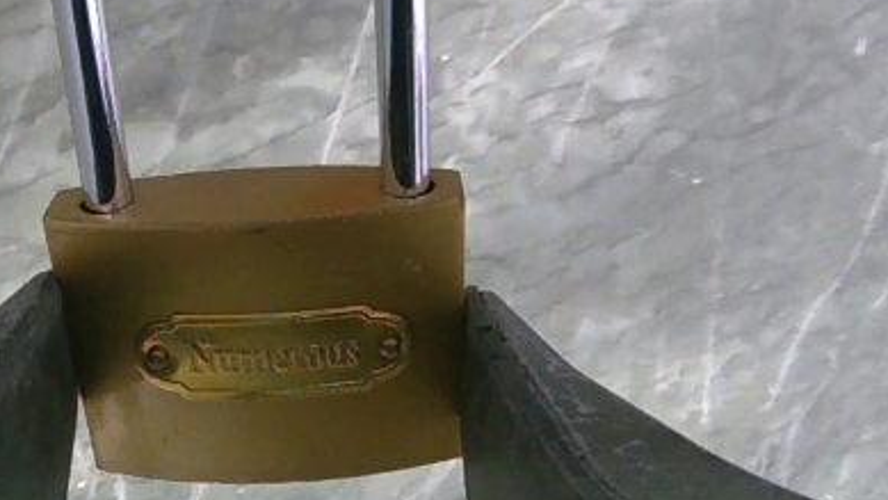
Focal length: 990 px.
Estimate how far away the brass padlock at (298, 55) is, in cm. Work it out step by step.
Actual size ≈ 4.9 cm
Edge pixels: (65, 61), (428, 53)
Size in the image = √((428 - 65)² + (61 - 53)²) = 363 px
Depth = focal length × actual size / size in the image = 990 × 4.9 / 363 = 13.4 cm
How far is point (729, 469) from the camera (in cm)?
8.1
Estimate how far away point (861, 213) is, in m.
0.358
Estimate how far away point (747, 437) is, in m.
0.366
